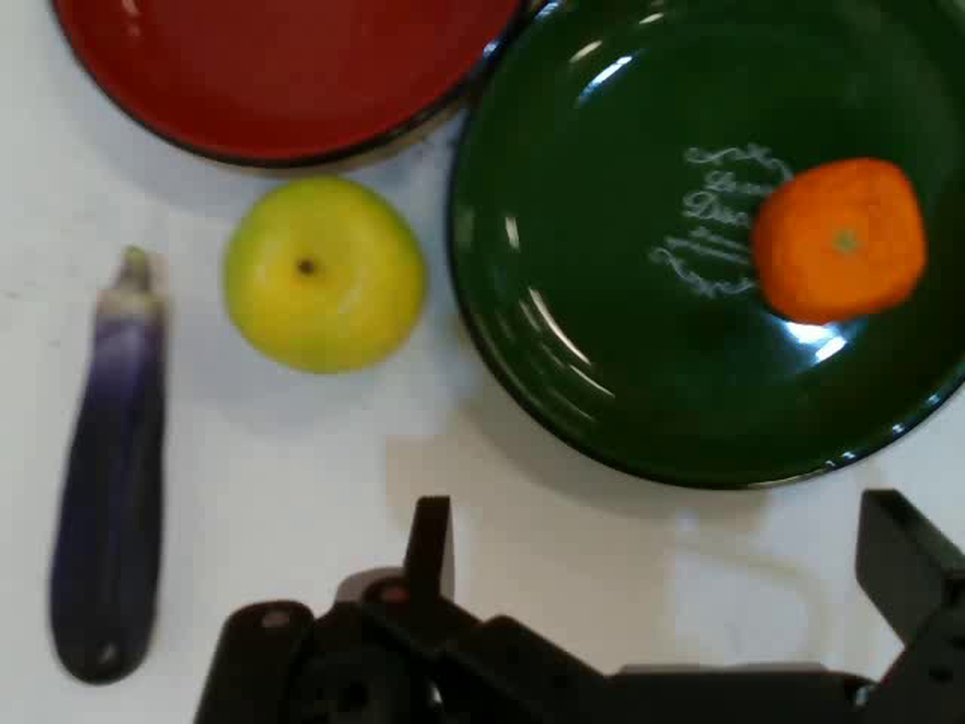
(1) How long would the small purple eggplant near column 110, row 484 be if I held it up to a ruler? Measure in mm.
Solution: around 209 millimeters
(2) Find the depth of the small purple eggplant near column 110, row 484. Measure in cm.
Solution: around 43.6 centimeters
